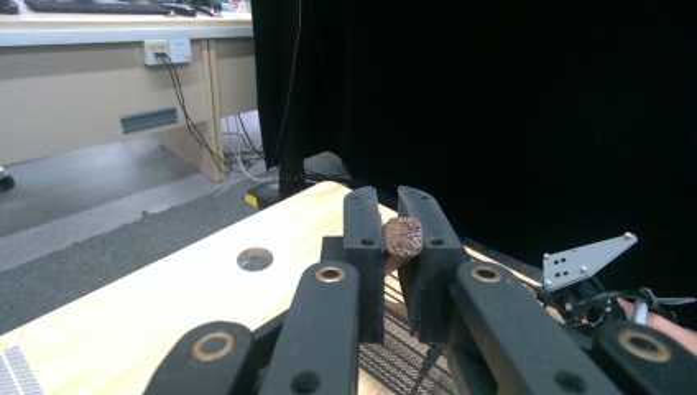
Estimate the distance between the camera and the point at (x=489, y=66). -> The depth is 114.0 centimetres.
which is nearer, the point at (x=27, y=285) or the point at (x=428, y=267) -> The point at (x=428, y=267) is nearer.
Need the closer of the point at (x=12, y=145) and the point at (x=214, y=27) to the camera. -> It's the point at (x=12, y=145).
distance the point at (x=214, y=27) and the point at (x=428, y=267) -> Estimated: 164.5 centimetres.
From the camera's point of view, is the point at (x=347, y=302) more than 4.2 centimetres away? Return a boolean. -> True
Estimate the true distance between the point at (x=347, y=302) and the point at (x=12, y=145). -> Estimated: 152.5 centimetres.
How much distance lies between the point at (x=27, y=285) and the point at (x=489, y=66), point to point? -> Close to 163.5 centimetres.
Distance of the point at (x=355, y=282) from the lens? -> I'd estimate 6.9 centimetres.
